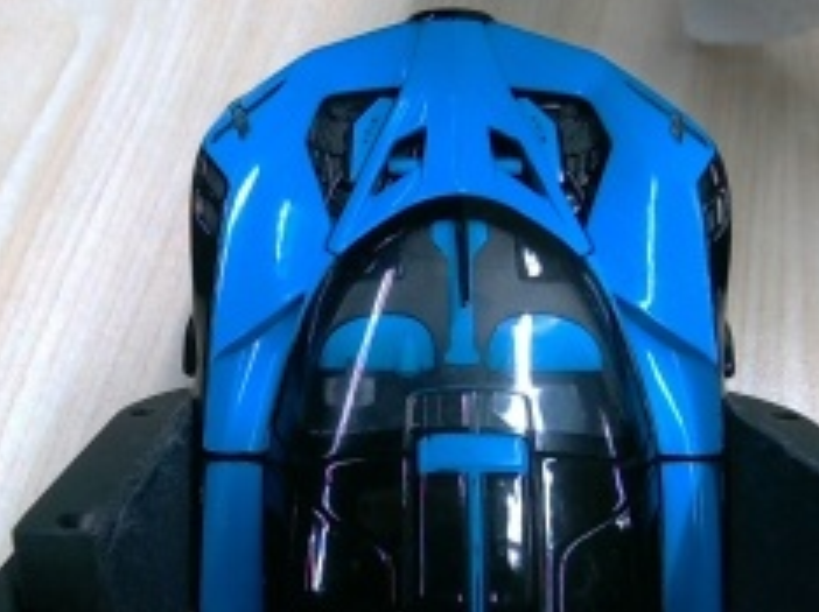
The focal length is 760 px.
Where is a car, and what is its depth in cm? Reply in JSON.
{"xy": [460, 361], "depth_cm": 7.7}
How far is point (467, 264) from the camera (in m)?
0.08
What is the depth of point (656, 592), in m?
0.08
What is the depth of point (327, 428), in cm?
7.7
